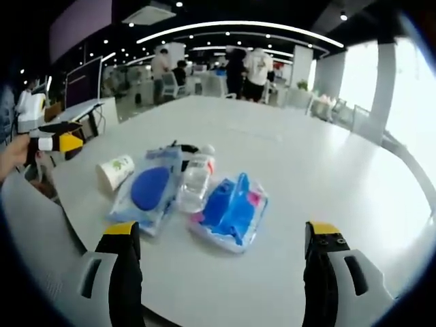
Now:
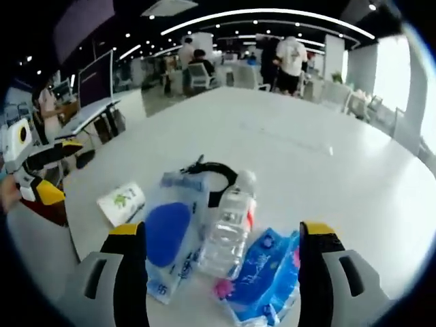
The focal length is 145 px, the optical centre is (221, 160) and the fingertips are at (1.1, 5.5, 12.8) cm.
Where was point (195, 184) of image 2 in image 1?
[172, 154]
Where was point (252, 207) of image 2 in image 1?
[211, 161]
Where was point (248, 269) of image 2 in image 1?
[212, 202]
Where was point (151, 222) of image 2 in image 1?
[139, 182]
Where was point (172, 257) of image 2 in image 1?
[156, 203]
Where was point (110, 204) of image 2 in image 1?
[110, 167]
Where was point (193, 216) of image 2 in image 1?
[171, 174]
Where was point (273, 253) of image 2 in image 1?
[230, 192]
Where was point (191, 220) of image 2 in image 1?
[170, 177]
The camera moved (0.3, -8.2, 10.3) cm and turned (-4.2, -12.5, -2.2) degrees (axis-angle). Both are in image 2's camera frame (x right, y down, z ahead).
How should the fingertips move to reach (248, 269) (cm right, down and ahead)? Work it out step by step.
Same point in image 1: (212, 202)
Lens distortion: too large to triangulate
Depth: about 14.5 cm
Right of the camera: about 3.5 cm
Down from the camera: about 14.0 cm
Offset = (right, down, depth) - fingertips = (3.5, 14.0, 14.5) - (1.1, 5.5, 12.8) = (2.4, 8.5, 1.7) cm
Would closing now pinch that exact spot? no
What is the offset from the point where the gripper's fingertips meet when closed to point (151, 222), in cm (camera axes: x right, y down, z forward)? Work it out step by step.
Same point in image 1: (139, 182)
Lens distortion: too large to triangulate
Depth: about 19.8 cm
Right of the camera: about -11.1 cm
Down from the camera: about 9.9 cm
Offset = (right, down, depth) - fingertips = (-11.1, 9.9, 19.8) - (1.1, 5.5, 12.8) = (-12.2, 4.4, 7.0) cm
Would closing now pinch that exact spot? no
